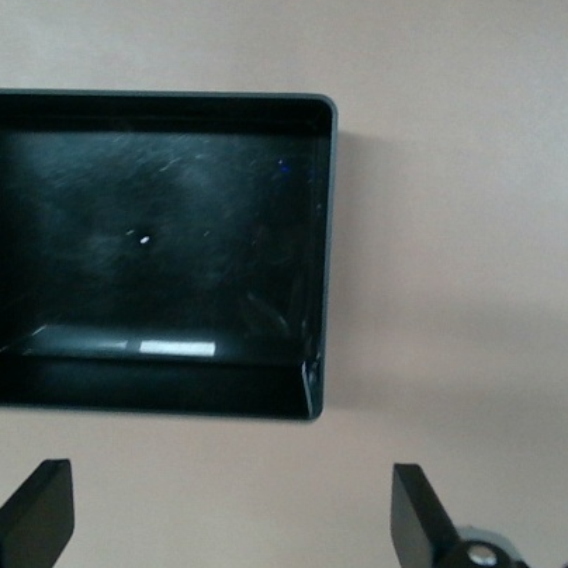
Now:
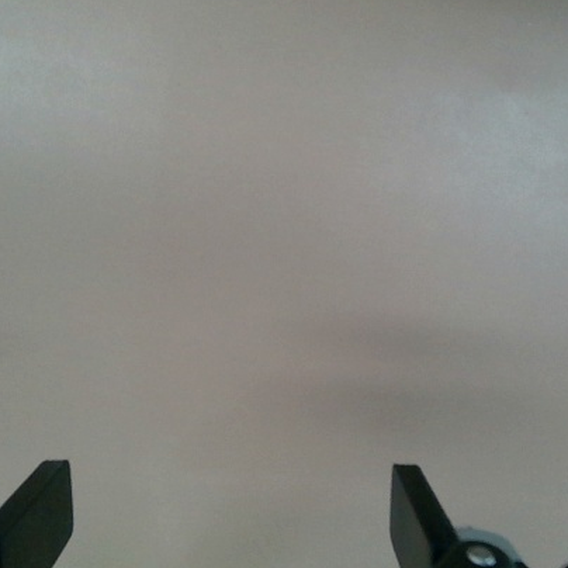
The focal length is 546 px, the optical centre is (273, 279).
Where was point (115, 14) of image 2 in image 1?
out of view
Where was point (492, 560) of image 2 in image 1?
on the gripper
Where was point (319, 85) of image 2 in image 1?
[416, 64]
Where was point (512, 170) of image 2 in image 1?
out of view
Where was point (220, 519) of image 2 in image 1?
out of view
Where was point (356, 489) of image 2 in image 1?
hidden
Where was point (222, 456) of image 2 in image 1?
[292, 506]
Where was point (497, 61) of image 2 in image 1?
out of view
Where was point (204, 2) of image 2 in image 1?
out of view
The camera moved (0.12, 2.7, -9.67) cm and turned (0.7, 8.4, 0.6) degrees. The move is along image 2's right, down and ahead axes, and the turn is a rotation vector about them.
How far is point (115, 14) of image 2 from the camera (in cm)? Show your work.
In image 1: out of view, so can't triangulate
Depth ~ 53.1 cm
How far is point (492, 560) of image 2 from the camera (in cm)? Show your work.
In image 1: it moves with the camera, so can't triangulate
Depth ~ 10.1 cm
